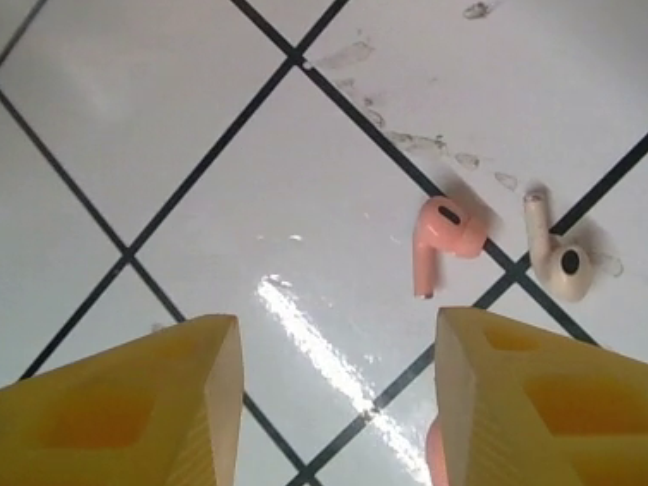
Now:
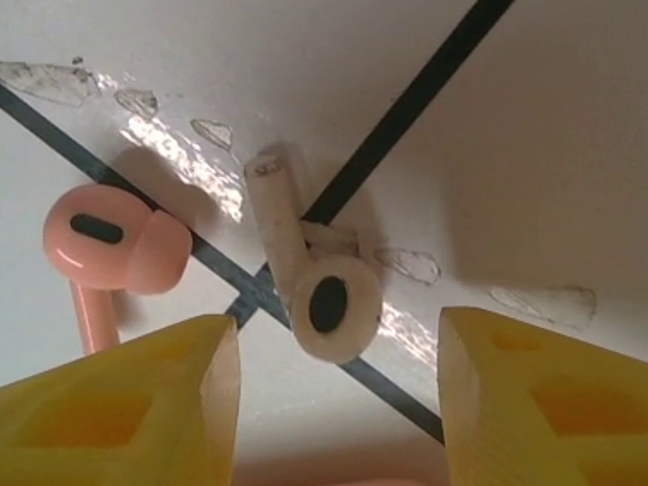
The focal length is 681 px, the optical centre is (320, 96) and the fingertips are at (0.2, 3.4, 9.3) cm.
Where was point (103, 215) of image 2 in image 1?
[452, 210]
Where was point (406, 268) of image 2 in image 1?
[604, 265]
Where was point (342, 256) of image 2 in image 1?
[574, 246]
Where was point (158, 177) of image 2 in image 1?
[470, 201]
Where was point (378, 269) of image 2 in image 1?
[588, 263]
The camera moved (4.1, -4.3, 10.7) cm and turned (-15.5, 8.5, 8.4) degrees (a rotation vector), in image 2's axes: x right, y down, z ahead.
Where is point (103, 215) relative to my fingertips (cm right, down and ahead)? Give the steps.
Same point in image 1: (452, 210)
Lens distortion: small
With the camera's turn undone = (452, 210) rotated by (15.5, -8.5, -8.4) degrees = (350, 12)
Disparity in x = 350 - 103 = 247 px
Pixels from centre = 350 - 320 = 30 px
Depth = (focal length * move right - pixels from centre * move ahead) / disparity = (681 * 4.1 - 30 * 10.7) / 247 = (2792.1 - 321) / 247 = 2471.1 / 247 = 10.0 cm
Right of the camera = (x - centre x) * depth / focal length = (103 - 320) * 10.0 / 681 = -3.2 cm
Down from the camera = (y - centre y) * depth / focal length = (215 - 96) * 10.0 / 681 = 1.7 cm
Offset = (right, down, depth) - fingertips = (-3.2, 1.7, 10.0) - (0.2, 3.4, 9.3) = (-3.4, -1.7, 0.7) cm
Would the fingertips close on that exact spot? maybe
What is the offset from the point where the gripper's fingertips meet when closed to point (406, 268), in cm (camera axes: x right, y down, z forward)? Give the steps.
Same point in image 1: (604, 265)
Lens distortion: small
With the camera's turn undone = (604, 265) rotated by (15.5, -8.5, -8.4) degrees = (494, 41)
Disparity in y = 41 - 268 = -227 px
Pixels from centre = 41 - 96 = -55 px
Depth = (focal length * move down - pixels from centre * move ahead) / disparity = (681 * (-4.3) - (-55) * 10.7) / (-227) = (-2928.3 - (-588.5)) / (-227) = -2339.8 / (-227) = 10.3 cm
Right of the camera = (x - centre x) * depth / focal length = (406 - 320) * 10.3 / 681 = 1.3 cm
Down from the camera = (y - centre y) * depth / focal length = (268 - 96) * 10.3 / 681 = 2.6 cm
Offset = (right, down, depth) - fingertips = (1.3, 2.6, 10.3) - (0.2, 3.4, 9.3) = (1.1, -0.8, 1.0) cm
Would the fingertips close on that exact spot? maybe
